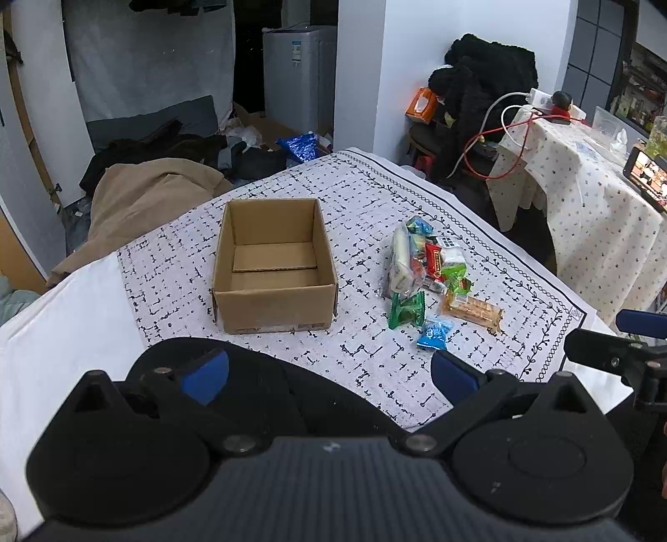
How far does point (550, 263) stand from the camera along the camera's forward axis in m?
0.824

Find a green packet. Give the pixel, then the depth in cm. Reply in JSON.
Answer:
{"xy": [405, 310], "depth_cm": 44.9}

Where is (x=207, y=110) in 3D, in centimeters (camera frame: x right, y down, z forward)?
(-83.9, -114.8, 180.9)

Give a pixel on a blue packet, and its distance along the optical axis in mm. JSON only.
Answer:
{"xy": [433, 333], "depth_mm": 430}

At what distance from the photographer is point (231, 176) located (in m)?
1.558

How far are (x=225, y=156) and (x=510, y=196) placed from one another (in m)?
1.371

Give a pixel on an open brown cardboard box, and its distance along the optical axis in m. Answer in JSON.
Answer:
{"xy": [273, 267], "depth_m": 0.530}

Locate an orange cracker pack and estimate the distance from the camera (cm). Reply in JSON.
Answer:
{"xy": [474, 310], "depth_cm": 45.4}

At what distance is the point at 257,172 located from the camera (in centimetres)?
156.6

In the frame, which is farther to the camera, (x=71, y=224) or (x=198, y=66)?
(x=198, y=66)

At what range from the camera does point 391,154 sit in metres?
1.256

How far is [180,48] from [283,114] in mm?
865

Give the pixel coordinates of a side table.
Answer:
(592, 200)

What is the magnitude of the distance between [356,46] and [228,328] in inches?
43.15

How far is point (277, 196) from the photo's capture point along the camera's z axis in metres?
0.685

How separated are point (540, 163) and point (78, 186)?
2212 millimetres

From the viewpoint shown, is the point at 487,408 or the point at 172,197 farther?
the point at 172,197

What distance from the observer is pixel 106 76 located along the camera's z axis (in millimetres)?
1193

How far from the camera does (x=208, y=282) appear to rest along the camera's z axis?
50.6 centimetres

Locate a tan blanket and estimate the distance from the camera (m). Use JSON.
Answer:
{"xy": [145, 200], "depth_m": 0.744}

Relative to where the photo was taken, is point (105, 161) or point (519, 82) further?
point (105, 161)

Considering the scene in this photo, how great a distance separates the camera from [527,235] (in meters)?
0.959

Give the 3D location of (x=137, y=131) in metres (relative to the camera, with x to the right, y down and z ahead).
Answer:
(-1.206, -0.911, 1.526)
